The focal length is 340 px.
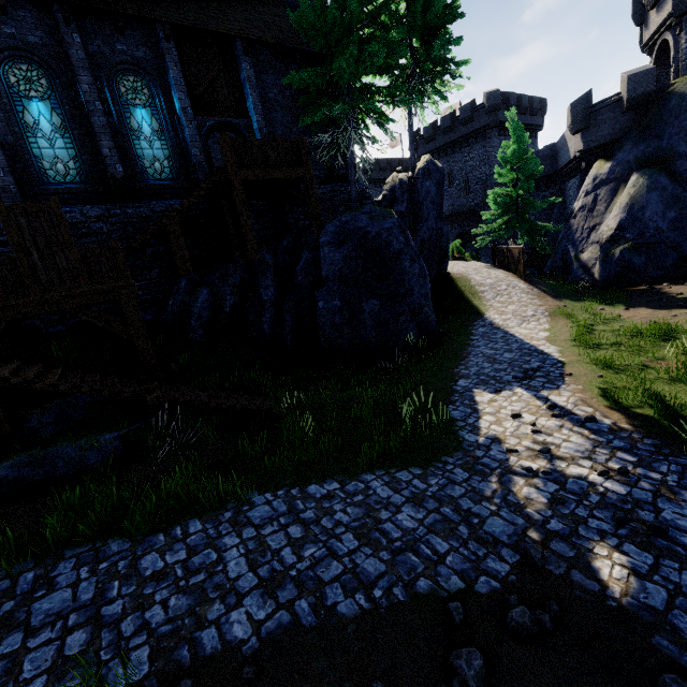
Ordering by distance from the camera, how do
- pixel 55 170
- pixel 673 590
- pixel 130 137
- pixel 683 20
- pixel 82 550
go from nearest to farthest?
pixel 673 590 → pixel 82 550 → pixel 55 170 → pixel 130 137 → pixel 683 20

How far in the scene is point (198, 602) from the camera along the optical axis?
433cm

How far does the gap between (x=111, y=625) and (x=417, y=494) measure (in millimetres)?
4735

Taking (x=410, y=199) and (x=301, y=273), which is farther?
(x=410, y=199)

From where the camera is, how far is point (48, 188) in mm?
11164

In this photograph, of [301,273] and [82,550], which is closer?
[82,550]

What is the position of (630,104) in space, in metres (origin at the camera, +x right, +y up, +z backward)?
(17.25, 14.35, -20.64)

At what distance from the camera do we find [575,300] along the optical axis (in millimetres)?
17531

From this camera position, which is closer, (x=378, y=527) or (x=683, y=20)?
(x=378, y=527)

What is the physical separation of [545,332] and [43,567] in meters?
16.2

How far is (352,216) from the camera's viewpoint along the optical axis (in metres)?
13.2

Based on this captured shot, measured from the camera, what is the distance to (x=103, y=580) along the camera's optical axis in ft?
15.5

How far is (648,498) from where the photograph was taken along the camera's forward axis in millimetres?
5469

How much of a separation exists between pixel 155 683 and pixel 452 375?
1036cm

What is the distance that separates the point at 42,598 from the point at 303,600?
11.3 feet

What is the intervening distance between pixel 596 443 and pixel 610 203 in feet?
67.6

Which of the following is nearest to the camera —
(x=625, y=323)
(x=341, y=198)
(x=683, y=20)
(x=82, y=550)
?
(x=82, y=550)

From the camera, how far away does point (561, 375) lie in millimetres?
10211

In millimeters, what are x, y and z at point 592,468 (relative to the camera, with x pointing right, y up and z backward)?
(4578, -2304, -6328)

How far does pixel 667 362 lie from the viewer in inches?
382

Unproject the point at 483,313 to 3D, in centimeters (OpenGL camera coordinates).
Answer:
(739, 156, -1811)

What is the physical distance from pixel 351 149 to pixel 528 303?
1147cm

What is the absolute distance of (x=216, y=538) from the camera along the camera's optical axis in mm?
5453
